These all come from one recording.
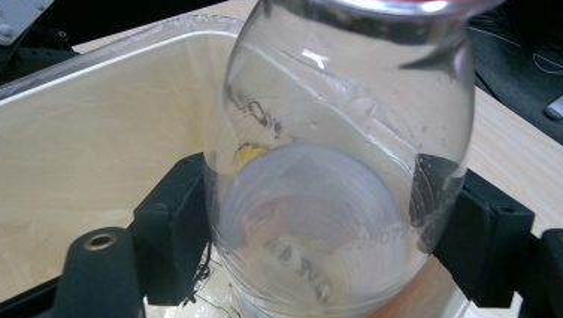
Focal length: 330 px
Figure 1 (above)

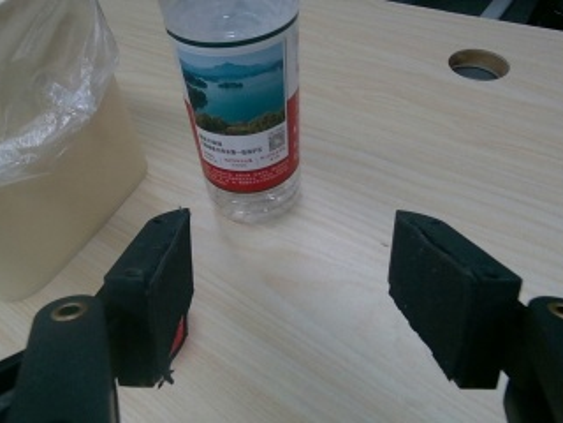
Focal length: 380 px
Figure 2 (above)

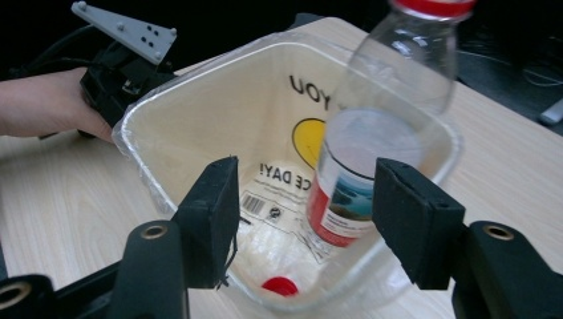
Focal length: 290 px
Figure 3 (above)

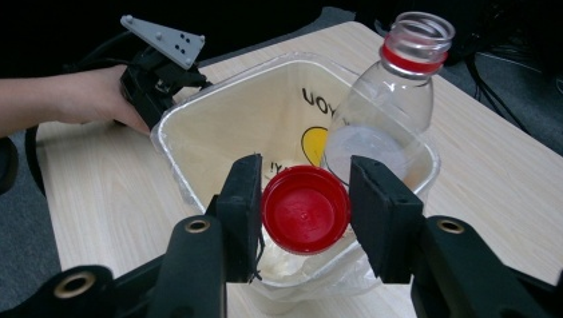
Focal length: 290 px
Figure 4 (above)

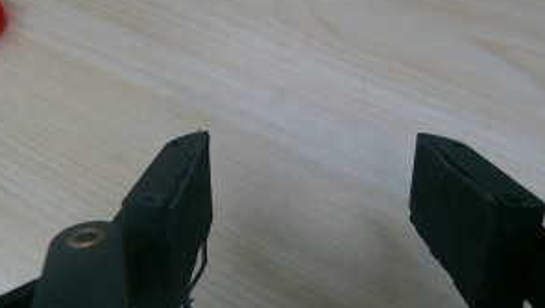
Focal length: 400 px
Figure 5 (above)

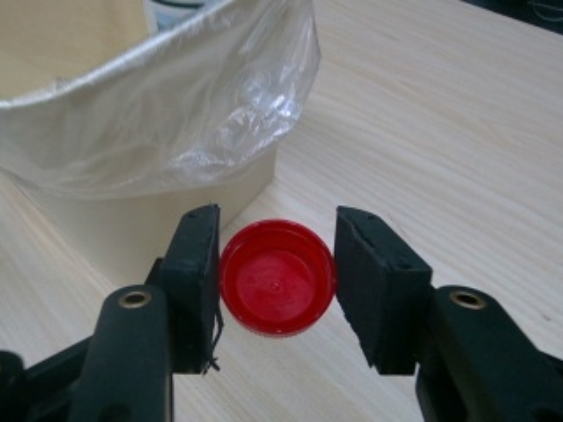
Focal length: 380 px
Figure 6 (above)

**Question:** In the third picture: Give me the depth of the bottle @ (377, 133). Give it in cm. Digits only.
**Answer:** 15

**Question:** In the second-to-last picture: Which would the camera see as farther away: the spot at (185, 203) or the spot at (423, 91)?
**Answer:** spot at (423, 91)

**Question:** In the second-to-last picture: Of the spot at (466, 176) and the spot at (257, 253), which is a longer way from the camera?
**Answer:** spot at (257, 253)

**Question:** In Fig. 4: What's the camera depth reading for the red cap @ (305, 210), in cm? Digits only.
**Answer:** 10

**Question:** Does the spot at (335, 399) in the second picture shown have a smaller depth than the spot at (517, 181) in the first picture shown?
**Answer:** yes

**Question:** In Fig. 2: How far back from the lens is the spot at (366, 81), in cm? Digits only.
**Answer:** 34

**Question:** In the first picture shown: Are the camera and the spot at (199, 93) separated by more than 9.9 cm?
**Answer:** yes

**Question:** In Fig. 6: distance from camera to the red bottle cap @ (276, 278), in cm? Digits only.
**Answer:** 10

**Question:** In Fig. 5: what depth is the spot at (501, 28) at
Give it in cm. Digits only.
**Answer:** 15

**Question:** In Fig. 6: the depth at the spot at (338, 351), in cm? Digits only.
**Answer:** 21

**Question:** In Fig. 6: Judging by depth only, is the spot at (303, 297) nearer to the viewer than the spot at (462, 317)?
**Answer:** no

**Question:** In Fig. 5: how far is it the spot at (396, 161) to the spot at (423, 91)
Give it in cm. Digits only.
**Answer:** 3

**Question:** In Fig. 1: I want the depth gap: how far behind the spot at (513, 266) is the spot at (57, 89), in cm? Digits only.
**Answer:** 6

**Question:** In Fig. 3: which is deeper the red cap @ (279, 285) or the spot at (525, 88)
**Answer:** spot at (525, 88)

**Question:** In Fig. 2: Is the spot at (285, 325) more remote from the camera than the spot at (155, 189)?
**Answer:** no

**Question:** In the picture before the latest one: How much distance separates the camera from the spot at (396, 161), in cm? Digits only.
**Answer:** 13

